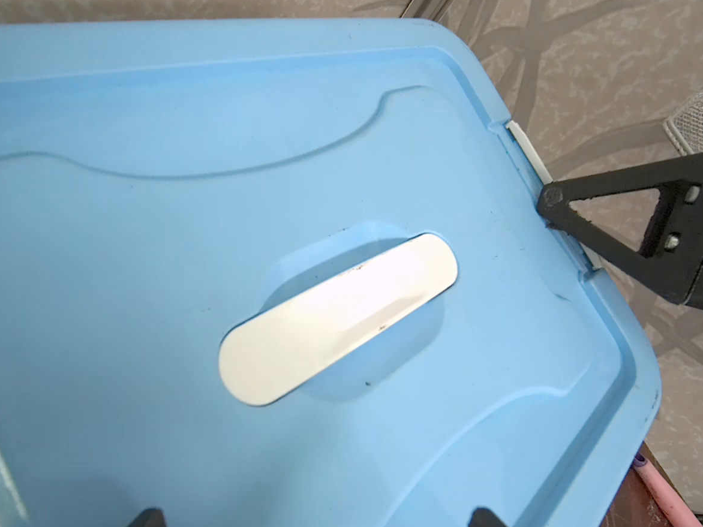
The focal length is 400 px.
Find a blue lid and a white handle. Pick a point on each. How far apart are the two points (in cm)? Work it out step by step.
Blue lid: at (28, 205), depth ≈ 11.0 cm
White handle: at (280, 347), depth ≈ 12.8 cm
Offset across the image ≈ 7.7 cm
Depth offset = 12.8 - 11.0 = 1.8 cm
Distance = sqrt(offset across the image^2 + depth offset^2) = sqrt(7.7^2 + 1.8^2) = 7.9 cm
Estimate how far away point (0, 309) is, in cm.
10.0
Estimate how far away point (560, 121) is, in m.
0.473
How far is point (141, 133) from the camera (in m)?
0.132
